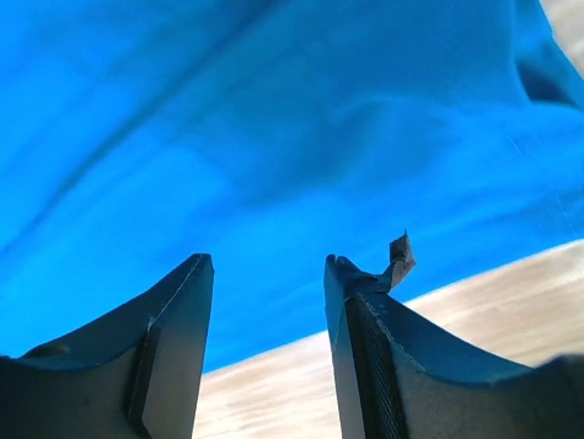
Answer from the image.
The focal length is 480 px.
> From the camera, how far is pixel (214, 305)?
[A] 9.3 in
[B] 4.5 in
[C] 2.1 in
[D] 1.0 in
A
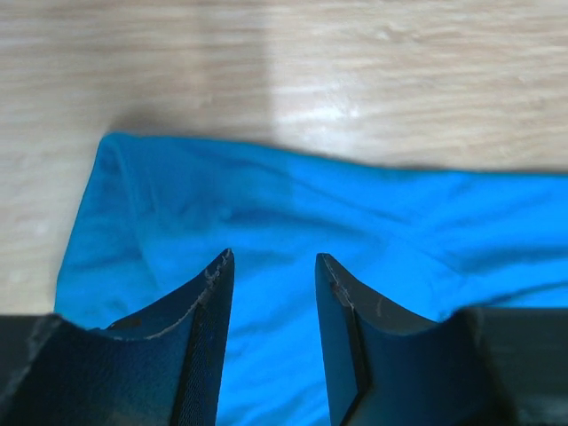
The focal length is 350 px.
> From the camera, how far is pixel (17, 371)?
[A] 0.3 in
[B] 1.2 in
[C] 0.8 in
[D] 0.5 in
B
